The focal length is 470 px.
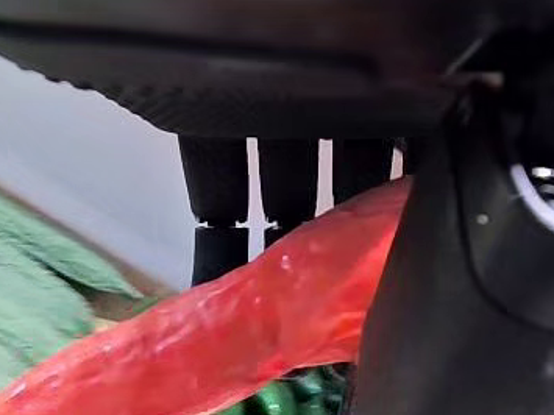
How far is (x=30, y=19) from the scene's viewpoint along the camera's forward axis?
54 millimetres

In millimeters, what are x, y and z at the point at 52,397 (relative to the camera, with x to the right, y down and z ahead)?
(-50, 43, 109)

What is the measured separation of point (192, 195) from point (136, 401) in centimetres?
6.4

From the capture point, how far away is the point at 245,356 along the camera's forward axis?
9.8 centimetres

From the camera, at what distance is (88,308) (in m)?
0.513

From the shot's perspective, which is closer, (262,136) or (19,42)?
(19,42)

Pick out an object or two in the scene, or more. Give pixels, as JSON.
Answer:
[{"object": "carrot", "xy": [167, 358]}]

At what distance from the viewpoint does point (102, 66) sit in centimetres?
6.0

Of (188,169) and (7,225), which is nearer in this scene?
(188,169)

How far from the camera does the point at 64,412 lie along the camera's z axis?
0.108 meters

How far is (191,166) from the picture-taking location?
0.463ft

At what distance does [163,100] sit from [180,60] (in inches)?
0.99

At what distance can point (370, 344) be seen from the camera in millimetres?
73

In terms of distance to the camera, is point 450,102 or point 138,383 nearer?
point 450,102

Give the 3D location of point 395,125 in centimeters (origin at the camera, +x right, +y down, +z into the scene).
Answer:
(2.1, -1.4, 8.5)

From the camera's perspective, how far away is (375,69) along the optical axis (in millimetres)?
55

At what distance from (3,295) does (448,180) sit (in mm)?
472

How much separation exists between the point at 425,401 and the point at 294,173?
8.4 cm
